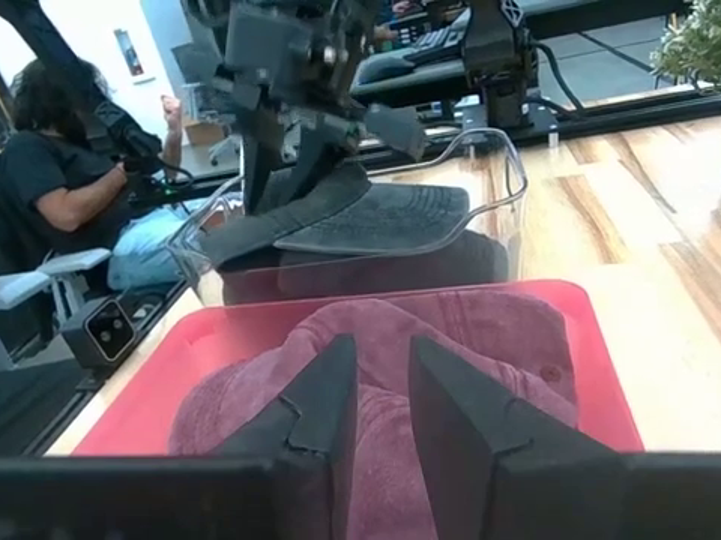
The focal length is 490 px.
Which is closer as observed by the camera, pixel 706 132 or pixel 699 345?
pixel 699 345

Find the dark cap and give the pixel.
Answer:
(367, 218)

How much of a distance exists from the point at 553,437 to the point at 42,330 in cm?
210.0

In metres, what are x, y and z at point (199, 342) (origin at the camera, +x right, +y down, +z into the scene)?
(-0.112, 0.051, 0.333)

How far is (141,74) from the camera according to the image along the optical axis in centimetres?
482.1

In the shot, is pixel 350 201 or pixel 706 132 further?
pixel 706 132

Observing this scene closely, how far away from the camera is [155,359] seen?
297 millimetres

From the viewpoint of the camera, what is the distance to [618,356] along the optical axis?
31.3 centimetres

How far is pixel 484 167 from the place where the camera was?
2.124 ft

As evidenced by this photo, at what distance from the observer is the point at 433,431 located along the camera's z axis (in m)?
0.09

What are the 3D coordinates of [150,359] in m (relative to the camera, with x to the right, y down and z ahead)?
(-0.130, 0.055, 0.294)

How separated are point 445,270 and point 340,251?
0.07 m

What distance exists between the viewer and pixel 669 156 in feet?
1.83

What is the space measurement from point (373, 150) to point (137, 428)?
0.55m

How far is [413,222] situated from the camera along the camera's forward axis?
0.33 m

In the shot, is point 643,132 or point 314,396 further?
point 643,132

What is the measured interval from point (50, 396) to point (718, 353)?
2.732 feet

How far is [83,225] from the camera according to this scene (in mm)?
1543
